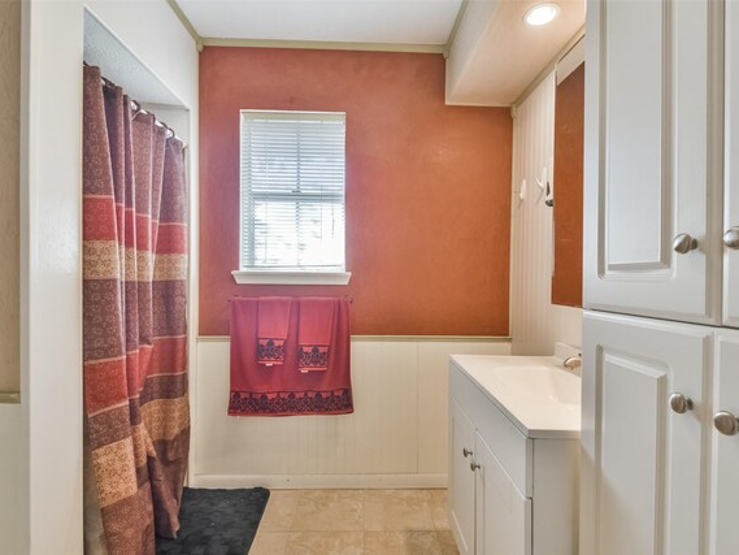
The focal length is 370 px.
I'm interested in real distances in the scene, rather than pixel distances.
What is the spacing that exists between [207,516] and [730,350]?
2.08m

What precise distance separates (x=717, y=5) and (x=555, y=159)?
1035 mm

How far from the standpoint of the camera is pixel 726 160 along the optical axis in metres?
0.52

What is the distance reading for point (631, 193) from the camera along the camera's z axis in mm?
685

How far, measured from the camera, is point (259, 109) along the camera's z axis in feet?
6.68

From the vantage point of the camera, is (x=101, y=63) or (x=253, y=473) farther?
(x=253, y=473)

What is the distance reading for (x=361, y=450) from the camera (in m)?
2.06

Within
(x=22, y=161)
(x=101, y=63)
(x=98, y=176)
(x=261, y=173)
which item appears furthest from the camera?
(x=261, y=173)

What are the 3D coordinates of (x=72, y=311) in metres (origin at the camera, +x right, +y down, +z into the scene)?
(-0.90, 0.10, 1.11)

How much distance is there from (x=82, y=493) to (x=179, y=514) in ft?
2.62

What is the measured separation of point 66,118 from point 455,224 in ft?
5.62

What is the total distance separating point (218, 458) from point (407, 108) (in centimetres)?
220

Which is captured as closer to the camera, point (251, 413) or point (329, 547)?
point (329, 547)

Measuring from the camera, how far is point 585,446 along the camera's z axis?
81 cm

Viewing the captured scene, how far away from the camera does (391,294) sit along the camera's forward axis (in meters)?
2.09

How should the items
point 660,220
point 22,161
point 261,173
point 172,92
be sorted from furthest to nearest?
point 261,173 → point 172,92 → point 22,161 → point 660,220

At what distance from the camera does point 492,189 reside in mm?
2096

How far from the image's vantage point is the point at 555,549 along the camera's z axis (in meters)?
0.89

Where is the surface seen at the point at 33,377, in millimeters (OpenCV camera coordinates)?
(-883, 262, 961)

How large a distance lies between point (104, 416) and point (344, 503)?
4.11 feet

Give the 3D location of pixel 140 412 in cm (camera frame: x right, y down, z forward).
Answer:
(-95, 56, 153)

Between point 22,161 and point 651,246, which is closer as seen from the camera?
point 651,246

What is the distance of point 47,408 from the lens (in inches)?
39.7
